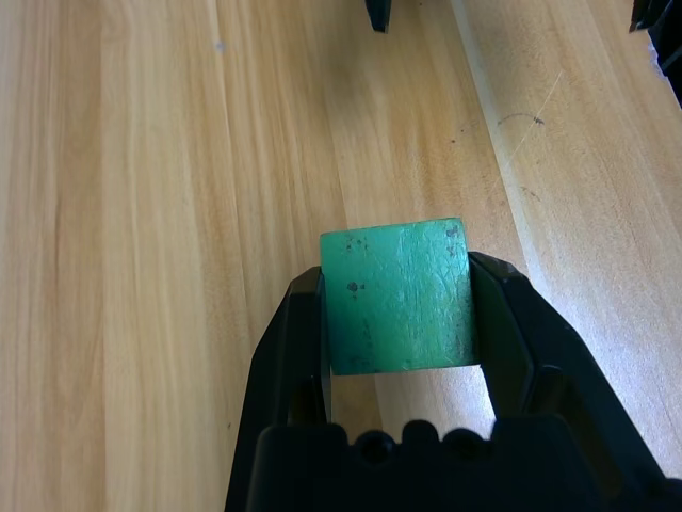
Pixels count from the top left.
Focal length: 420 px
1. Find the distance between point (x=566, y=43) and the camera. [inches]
8.8 inches
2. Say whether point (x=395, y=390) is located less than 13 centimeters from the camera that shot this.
no
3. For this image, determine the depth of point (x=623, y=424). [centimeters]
6.9 centimeters
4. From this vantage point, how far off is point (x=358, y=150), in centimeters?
23.1 centimeters
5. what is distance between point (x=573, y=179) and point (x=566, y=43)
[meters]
0.078 meters
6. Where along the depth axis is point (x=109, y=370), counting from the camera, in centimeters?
22.0 centimeters
